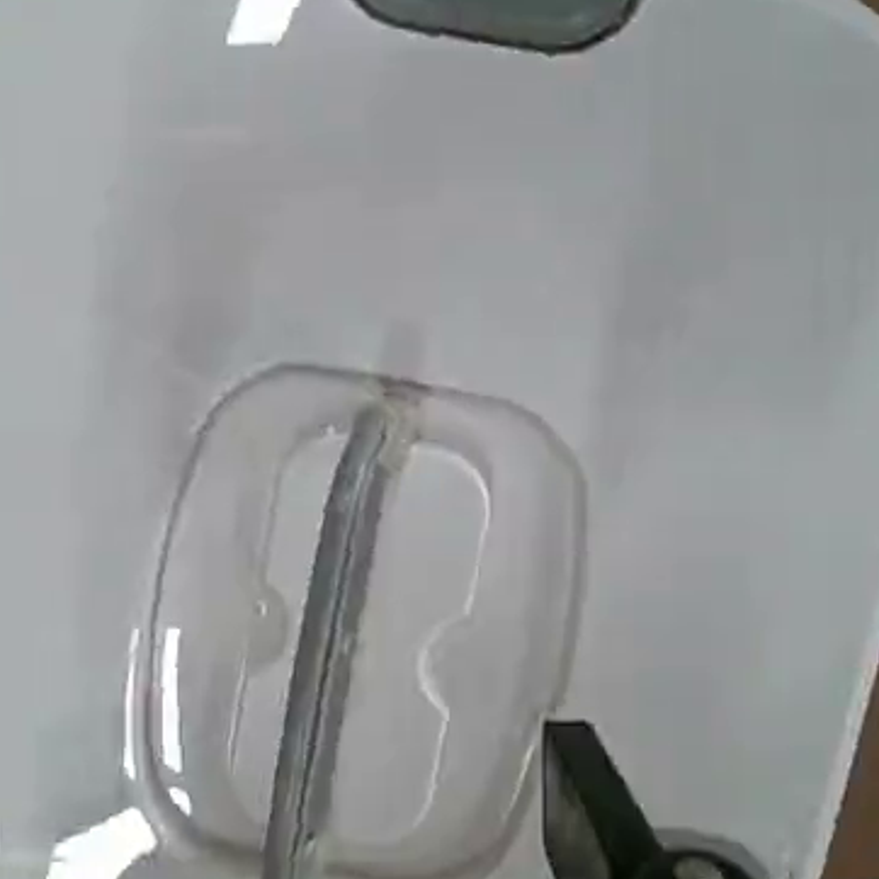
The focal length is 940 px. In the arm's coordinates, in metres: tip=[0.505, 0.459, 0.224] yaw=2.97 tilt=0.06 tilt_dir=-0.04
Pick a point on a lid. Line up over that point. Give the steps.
Lid: at (309, 280)
Spot straight below the gripper: (306, 604)
Offset right in the image ≈ 0.001 m
Offset up in the image ≈ 0.074 m
Image right, in the arm's axes = (cos(yaw), sin(yaw)) = (cos(2.97), sin(2.97)) = (-0.985, 0.171)
Image up, in the arm's axes = (-sin(yaw), cos(yaw)) = (-0.171, -0.985)
Move = offset right · image right + offset up · image up = 0.001 · (-0.985, 0.171) + 0.074 · (-0.171, -0.985) = (-0.014, -0.073) m
New position = tip + move = (0.505, 0.459) + (-0.014, -0.073) = (0.491, 0.386) m
Length of the move = √((-0.014)² + (-0.073)²) = 0.074 m
Lined up already (within 0.02 m)? 0.074 ≥ 0.02, so no
